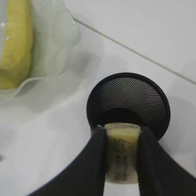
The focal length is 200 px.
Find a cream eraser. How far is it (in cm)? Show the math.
Location: (122, 153)
Endpoints: (122, 123), (122, 183)
Span in pixels = 183 − 123 = 60 px
True span ≈ 3.3 cm
Distance = focal length × true span ÷ span in pixels = 200 × 3.3 ÷ 60 = 11.0 cm
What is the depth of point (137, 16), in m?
0.411
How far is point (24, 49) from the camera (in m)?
0.310
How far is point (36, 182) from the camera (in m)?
0.252
